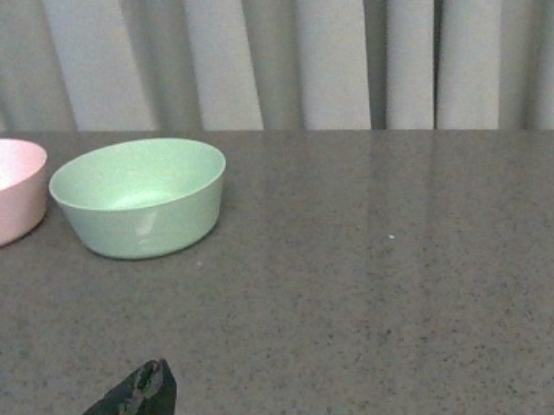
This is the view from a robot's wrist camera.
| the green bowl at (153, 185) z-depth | 0.49 metres |
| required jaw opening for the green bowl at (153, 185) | 0.11 metres |
